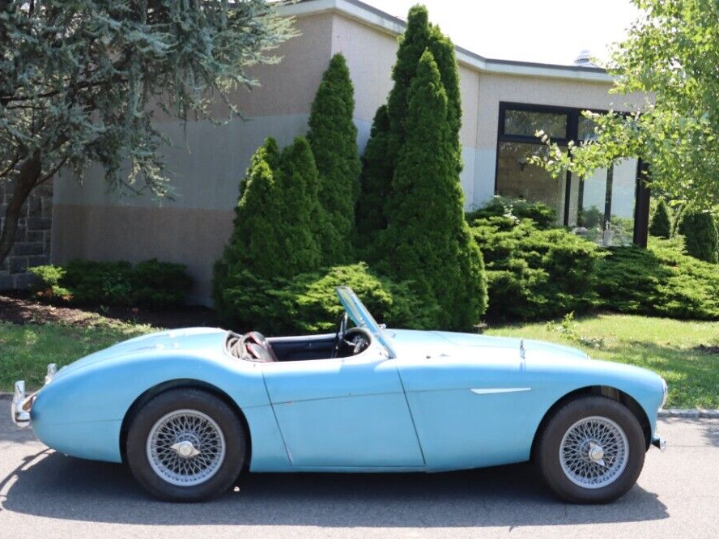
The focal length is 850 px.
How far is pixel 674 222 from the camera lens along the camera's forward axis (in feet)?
71.2

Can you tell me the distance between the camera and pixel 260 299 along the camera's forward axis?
34.5 ft

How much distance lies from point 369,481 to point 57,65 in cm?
698

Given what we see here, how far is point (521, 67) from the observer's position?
52.1 feet

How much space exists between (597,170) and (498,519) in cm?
1320

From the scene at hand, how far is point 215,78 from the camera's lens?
36.1 ft

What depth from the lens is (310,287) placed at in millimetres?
10508

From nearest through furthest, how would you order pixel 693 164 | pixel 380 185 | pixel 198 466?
1. pixel 198 466
2. pixel 693 164
3. pixel 380 185

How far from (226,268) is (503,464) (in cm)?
664

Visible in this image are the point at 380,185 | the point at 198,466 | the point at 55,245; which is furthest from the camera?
the point at 55,245

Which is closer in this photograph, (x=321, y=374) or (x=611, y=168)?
(x=321, y=374)

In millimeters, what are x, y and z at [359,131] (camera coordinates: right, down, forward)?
(6, -2122, 12993)

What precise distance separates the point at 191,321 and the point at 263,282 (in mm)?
2090

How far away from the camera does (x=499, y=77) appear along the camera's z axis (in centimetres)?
1599

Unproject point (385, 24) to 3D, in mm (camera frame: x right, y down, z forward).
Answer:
(391, -3761, 12983)

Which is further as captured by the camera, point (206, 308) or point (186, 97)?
point (206, 308)

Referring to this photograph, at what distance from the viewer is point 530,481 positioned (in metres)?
5.60

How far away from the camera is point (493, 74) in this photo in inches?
626

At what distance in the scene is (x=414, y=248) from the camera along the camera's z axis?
457 inches

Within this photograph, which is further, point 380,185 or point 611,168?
point 611,168

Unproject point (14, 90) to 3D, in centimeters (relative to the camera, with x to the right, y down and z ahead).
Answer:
(-429, -223, 1044)

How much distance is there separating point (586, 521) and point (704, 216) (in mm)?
16780

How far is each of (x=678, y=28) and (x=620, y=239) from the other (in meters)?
6.84
